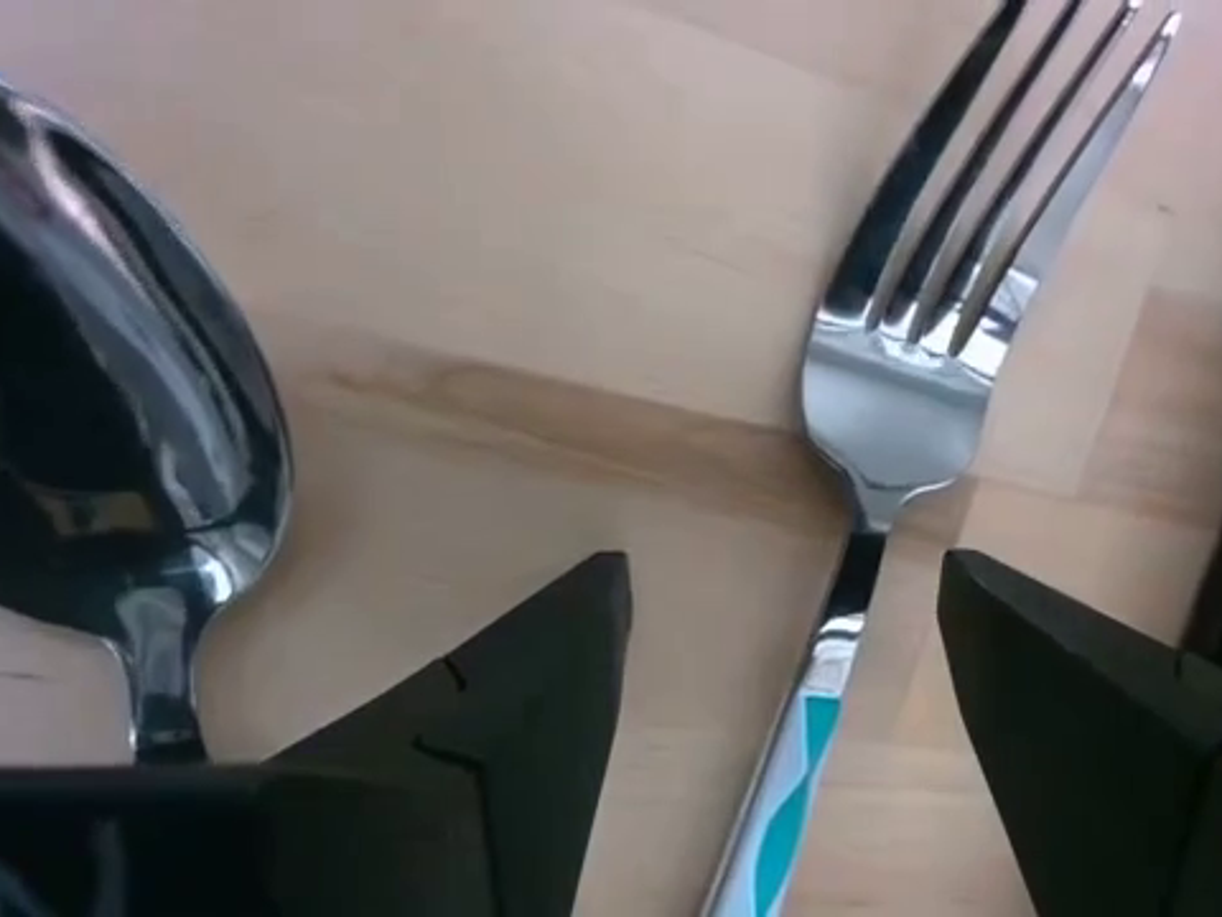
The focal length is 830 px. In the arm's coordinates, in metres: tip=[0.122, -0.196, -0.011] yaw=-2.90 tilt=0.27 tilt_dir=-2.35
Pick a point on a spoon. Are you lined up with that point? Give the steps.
Spoon: at (87, 510)
Where the gripper would land: (803, 599)
Offset right in the picture ≈ -0.077 m
Offset up in the picture ≈ 0.019 m
Picture right, in the arm's axes = (cos(yaw), sin(yaw)) = (cos(-2.90), sin(-2.90)) = (-0.971, -0.239)
Picture up, in the arm's axes = (-sin(yaw), cos(yaw)) = (0.239, -0.971)
Move = offset right × picture right + offset up × picture up = -0.077 × (-0.971, -0.239) + 0.019 × (0.239, -0.971) = (0.079, 0.000) m
New position = tip + move = (0.122, -0.196) + (0.079, 0.000) = (0.201, -0.196) m
Length of the move = √(0.079² + 0.000²) = 0.079 m
Lined up (within 0.02 m)? 0.079 ≥ 0.02, so no
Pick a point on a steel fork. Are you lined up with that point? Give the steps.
Steel fork: at (910, 419)
Where the gripper would land: (803, 599)
Offset right in the picture ≈ 0.011 m
Offset up in the picture ≈ 0.024 m
Picture right, in the arm's axes = (cos(yaw), sin(yaw)) = (cos(-2.90), sin(-2.90)) = (-0.971, -0.239)
Picture up, in the arm's axes = (-sin(yaw), cos(yaw)) = (0.239, -0.971)
Move = offset right × picture right + offset up × picture up = 0.011 × (-0.971, -0.239) + 0.024 × (0.239, -0.971) = (-0.005, -0.026) m
New position = tip + move = (0.122, -0.196) + (-0.005, -0.026) = (0.117, -0.222) m
Length of the move = √((-0.005)² + (-0.026)²) = 0.026 m
Lined up (within 0.02 m)? 0.026 ≥ 0.02, so no
